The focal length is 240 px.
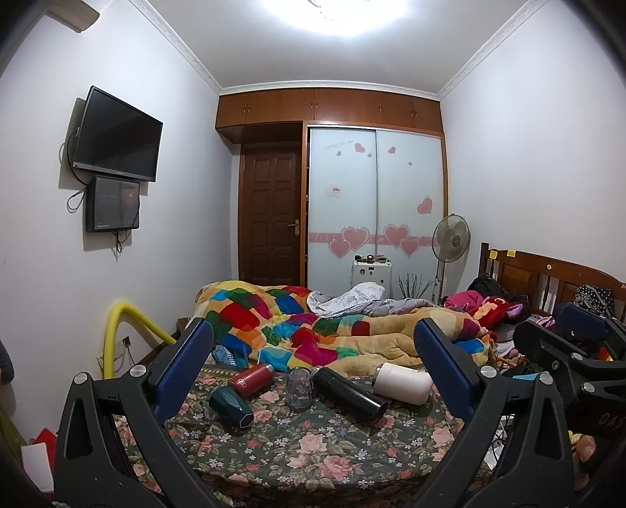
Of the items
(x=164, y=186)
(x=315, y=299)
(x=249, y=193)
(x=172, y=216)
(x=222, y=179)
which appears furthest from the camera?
(x=249, y=193)

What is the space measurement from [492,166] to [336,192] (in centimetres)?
152.6

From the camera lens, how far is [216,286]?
1227mm

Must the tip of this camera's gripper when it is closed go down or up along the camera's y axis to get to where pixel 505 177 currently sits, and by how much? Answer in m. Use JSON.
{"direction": "up", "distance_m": 0.575}

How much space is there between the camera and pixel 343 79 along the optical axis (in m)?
2.087

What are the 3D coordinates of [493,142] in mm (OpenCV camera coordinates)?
(1409, -861, 1347)

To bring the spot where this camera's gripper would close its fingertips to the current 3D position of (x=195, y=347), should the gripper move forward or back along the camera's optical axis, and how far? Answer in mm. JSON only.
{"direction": "back", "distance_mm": 40}

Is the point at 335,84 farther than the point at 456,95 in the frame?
Yes

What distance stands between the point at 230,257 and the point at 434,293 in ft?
8.339

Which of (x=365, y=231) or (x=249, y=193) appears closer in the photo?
(x=365, y=231)

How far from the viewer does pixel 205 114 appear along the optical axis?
6.639ft

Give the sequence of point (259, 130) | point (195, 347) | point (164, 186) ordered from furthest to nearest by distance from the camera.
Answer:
1. point (259, 130)
2. point (164, 186)
3. point (195, 347)

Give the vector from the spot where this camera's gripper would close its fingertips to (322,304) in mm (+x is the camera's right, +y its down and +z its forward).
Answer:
(51, 256, 1175)

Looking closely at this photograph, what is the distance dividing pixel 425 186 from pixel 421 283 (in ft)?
3.430

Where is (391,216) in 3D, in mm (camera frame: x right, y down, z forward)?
(795, -359, 2370)

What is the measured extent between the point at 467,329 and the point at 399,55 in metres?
2.203

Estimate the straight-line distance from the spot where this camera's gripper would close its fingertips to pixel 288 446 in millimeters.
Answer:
422

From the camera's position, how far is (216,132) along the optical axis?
2.358m

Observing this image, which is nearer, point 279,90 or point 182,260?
point 182,260

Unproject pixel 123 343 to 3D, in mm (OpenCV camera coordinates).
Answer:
(-1184, 573, 1067)

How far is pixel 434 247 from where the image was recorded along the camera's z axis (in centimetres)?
188.0

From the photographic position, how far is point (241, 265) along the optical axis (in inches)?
124.49

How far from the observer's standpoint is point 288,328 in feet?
3.518

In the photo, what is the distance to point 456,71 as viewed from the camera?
151.6 centimetres

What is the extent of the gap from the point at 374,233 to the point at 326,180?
0.721m

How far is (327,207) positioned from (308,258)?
1.834 feet

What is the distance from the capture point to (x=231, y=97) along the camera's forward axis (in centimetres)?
225.4
